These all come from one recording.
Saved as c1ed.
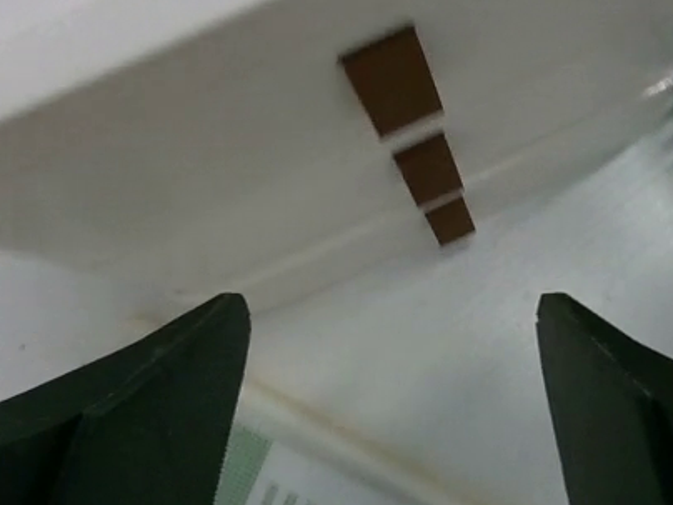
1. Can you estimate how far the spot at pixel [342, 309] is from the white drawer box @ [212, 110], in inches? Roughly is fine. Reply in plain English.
A straight line from the white drawer box @ [212, 110] to the spot at pixel [342, 309] would be 9 in long.
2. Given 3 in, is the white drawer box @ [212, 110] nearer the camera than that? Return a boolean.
false
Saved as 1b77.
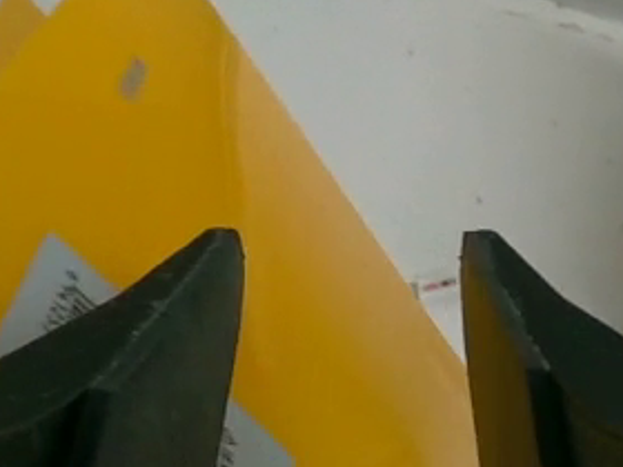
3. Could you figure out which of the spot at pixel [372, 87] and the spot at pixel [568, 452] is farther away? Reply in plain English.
Of the spot at pixel [372, 87] and the spot at pixel [568, 452], the one farther from the camera is the spot at pixel [372, 87].
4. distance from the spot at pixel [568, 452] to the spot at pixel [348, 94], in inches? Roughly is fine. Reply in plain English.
The vector from the spot at pixel [568, 452] to the spot at pixel [348, 94] has a length of 19 in.
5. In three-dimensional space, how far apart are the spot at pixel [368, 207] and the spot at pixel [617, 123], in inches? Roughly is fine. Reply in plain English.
Taking depth into account, the spot at pixel [368, 207] and the spot at pixel [617, 123] are 7 in apart.
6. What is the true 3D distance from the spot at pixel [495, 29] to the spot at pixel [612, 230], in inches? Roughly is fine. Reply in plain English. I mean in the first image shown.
Going straight from the spot at pixel [495, 29] to the spot at pixel [612, 230] covers 8 in.
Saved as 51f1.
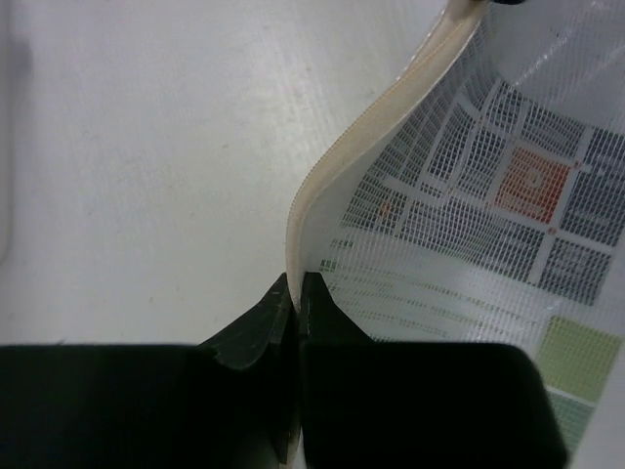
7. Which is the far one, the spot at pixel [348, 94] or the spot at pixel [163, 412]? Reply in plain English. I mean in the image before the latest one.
Ranking the spot at pixel [348, 94] and the spot at pixel [163, 412] by depth, the farther comes out as the spot at pixel [348, 94].
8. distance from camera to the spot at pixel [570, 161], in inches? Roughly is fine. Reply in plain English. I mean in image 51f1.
The spot at pixel [570, 161] lies at roughly 8 in from the camera.
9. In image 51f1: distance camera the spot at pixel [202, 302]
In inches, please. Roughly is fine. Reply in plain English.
Measured from the camera, the spot at pixel [202, 302] is 9 in away.
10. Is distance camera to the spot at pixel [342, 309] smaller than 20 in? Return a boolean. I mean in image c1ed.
true
